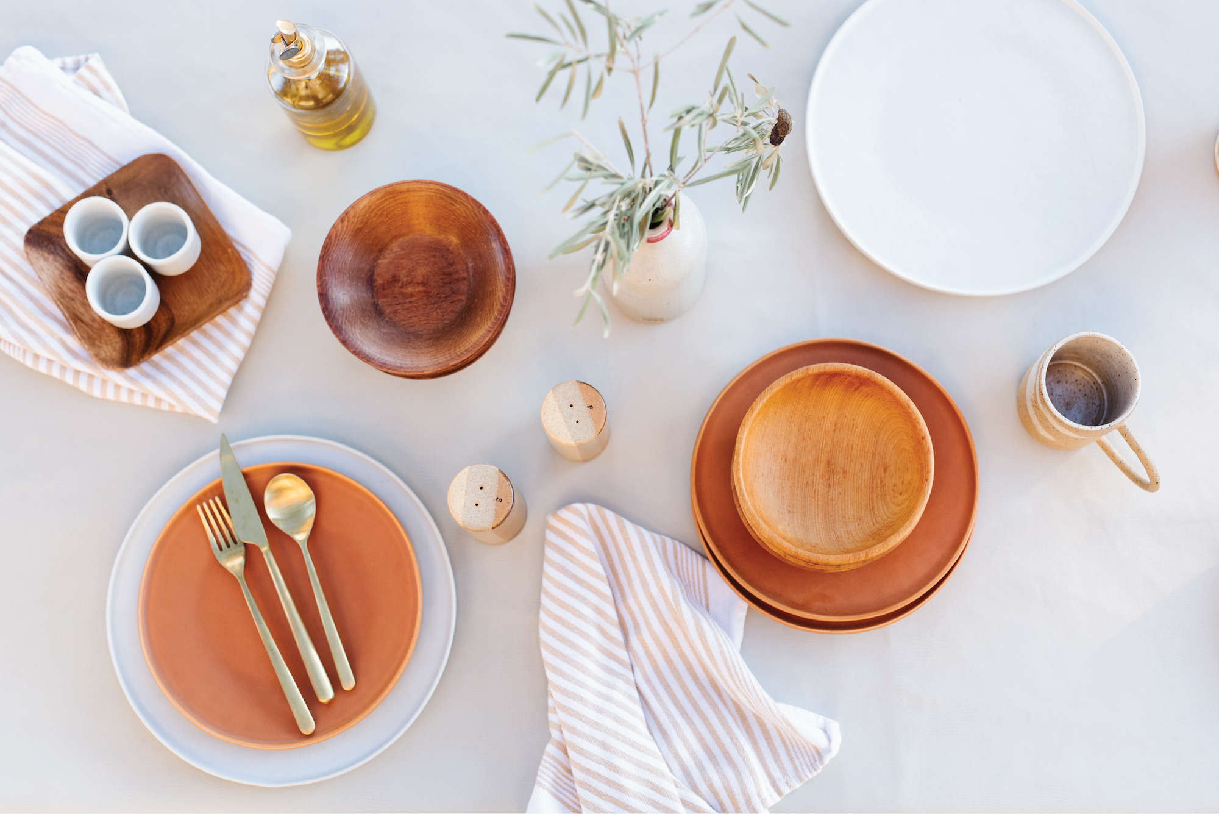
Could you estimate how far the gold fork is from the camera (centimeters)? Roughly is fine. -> 82
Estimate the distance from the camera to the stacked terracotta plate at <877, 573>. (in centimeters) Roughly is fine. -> 79
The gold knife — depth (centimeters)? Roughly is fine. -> 81
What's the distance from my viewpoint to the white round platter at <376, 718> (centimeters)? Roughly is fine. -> 82
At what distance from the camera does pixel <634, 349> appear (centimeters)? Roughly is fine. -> 87
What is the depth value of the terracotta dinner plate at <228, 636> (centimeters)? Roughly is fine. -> 82
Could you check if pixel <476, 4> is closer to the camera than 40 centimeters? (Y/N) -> N
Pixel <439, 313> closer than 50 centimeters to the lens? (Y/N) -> N
